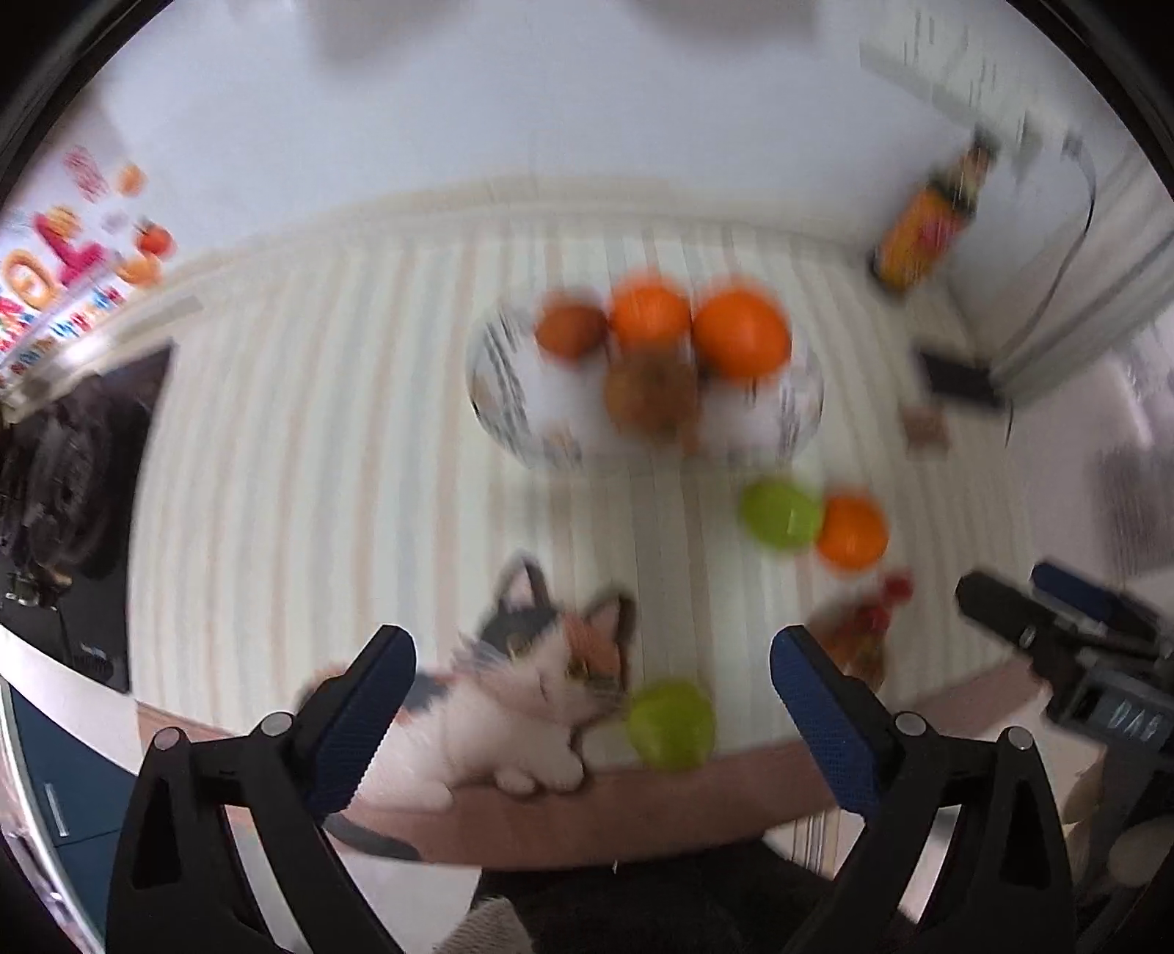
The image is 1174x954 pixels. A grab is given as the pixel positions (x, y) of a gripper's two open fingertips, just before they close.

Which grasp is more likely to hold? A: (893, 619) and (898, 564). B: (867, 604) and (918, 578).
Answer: A

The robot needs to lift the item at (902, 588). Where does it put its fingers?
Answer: [[892, 563], [897, 617]]

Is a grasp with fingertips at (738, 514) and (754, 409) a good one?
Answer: No

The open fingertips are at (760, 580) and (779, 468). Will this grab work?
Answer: Yes

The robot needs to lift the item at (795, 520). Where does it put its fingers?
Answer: [[745, 472], [793, 569]]

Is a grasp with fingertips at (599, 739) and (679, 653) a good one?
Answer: No

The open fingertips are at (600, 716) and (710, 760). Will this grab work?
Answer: Yes

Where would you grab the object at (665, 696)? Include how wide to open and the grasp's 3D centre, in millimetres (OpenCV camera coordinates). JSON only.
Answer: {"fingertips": [[625, 762], [707, 680]], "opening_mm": 76, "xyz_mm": [49, 143, 261]}

